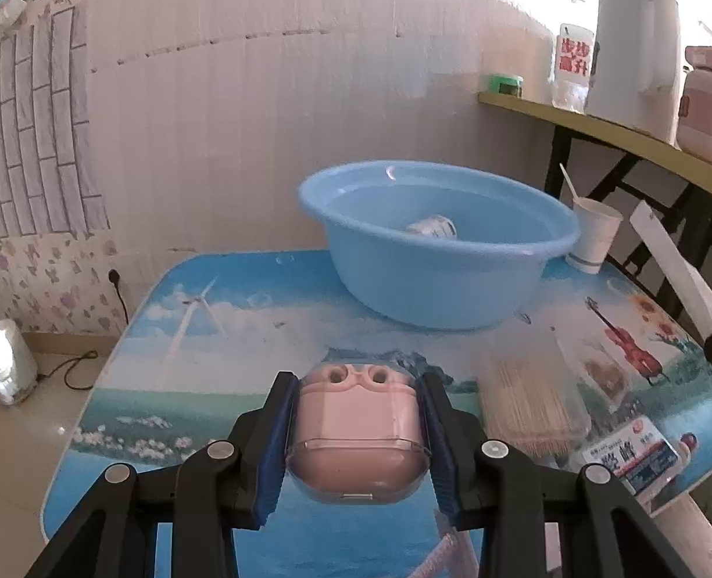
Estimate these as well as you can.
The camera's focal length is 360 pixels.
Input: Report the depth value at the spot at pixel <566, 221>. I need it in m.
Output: It's 0.274 m away.
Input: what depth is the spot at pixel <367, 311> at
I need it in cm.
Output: About 30.6 cm.
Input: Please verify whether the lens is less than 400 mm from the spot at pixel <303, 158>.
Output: No
